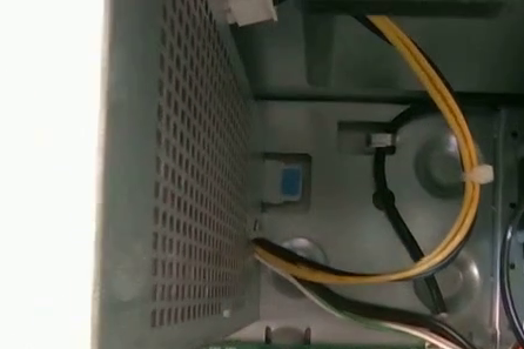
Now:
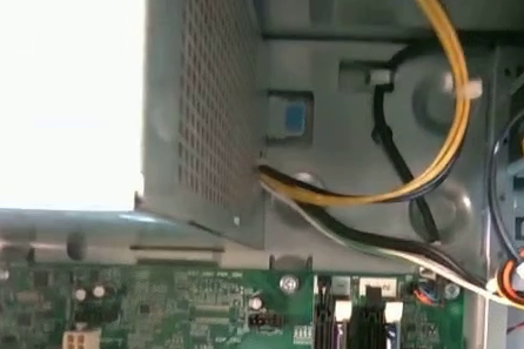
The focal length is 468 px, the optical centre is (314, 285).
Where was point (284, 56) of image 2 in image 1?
[281, 118]
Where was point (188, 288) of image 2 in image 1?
out of view
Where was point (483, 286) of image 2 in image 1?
out of view
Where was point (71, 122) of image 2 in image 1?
[8, 302]
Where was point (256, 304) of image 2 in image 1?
out of view
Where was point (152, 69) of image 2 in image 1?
[111, 228]
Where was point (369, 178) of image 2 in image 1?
[370, 244]
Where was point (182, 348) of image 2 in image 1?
out of view
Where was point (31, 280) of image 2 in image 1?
out of view
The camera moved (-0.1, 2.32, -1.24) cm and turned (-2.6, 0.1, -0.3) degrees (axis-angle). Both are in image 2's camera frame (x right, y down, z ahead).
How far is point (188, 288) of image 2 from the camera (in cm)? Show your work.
Match in image 1: out of view, so can't triangulate
Depth by eye ~ 21.2 cm
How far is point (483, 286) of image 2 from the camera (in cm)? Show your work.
Match in image 1: out of view, so can't triangulate
Depth by eye ~ 19.9 cm
